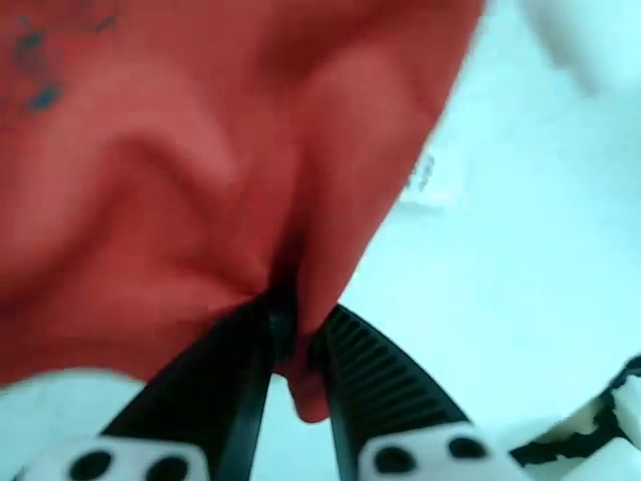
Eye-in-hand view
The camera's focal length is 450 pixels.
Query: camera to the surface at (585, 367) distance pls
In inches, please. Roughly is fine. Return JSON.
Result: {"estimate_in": 6}
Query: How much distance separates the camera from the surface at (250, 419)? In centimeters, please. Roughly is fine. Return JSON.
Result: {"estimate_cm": 10}
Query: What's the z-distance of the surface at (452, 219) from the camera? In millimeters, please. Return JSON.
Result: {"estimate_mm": 122}
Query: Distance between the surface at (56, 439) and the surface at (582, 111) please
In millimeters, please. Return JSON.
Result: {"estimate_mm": 176}
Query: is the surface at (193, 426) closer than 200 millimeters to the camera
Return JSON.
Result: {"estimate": true}
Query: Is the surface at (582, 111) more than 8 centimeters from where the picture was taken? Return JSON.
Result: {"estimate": true}
